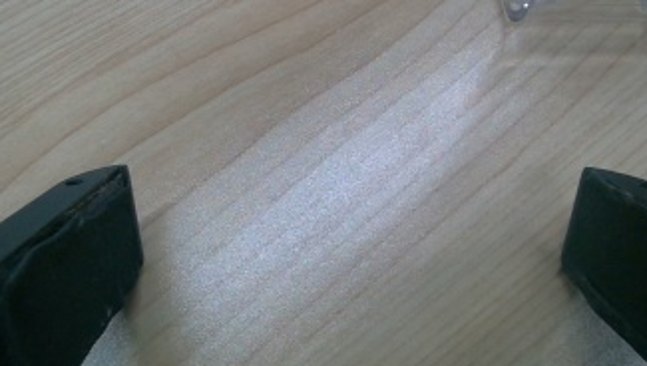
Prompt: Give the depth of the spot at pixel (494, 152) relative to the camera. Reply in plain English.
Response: The z-distance from the camera to the spot at pixel (494, 152) is 108 mm.

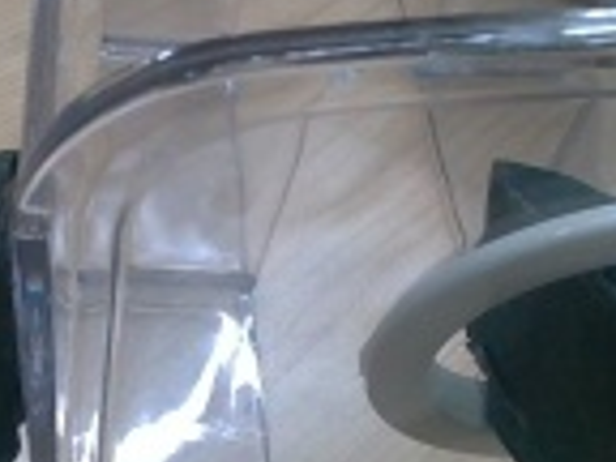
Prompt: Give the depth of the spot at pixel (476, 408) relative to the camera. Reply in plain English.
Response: The z-distance from the camera to the spot at pixel (476, 408) is 110 mm.

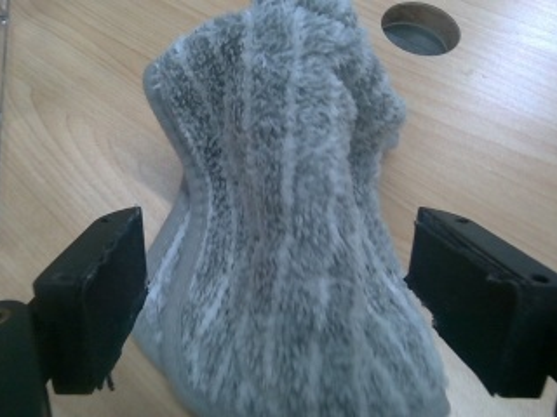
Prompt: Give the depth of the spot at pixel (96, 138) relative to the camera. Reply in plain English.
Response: The z-distance from the camera to the spot at pixel (96, 138) is 192 mm.

